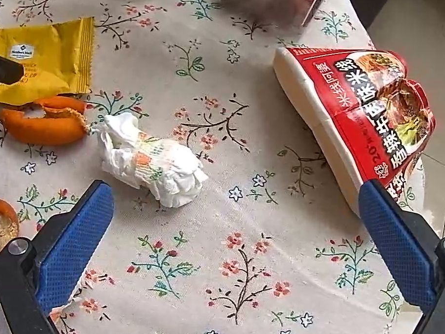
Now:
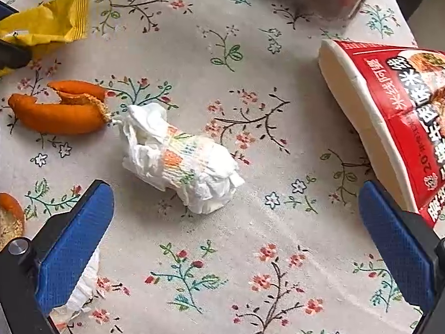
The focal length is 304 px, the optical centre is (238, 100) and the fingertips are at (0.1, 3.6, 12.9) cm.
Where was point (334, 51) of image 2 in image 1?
[286, 58]
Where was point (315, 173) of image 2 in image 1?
[274, 168]
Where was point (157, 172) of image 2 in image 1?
[130, 172]
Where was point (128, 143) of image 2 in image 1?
[105, 149]
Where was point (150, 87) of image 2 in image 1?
[123, 98]
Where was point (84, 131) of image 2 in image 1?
[67, 141]
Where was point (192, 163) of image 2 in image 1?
[160, 162]
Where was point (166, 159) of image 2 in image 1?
[138, 159]
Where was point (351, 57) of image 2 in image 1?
[300, 62]
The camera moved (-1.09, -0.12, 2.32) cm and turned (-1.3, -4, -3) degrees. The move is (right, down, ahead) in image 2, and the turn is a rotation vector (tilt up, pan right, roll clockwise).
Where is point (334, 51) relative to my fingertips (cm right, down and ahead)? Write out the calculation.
In image 1: (286, 58)
Lens distortion: too large to triangulate
Estimated depth: about 18.2 cm
Right of the camera: about 6.1 cm
Down from the camera: about -3.0 cm
Offset = (right, down, depth) - fingertips = (6.1, -3.0, 18.2) - (0.1, 3.6, 12.9) = (6.0, -6.6, 5.3) cm
Is that point where the fingertips would close? no
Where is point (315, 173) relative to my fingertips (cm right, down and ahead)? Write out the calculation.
In image 1: (274, 168)
Lens distortion: too large to triangulate
Estimated depth: about 17.7 cm
Right of the camera: about 4.7 cm
Down from the camera: about 4.5 cm
Offset = (right, down, depth) - fingertips = (4.7, 4.5, 17.7) - (0.1, 3.6, 12.9) = (4.6, 0.9, 4.8) cm
Is that point where the fingertips would close? no
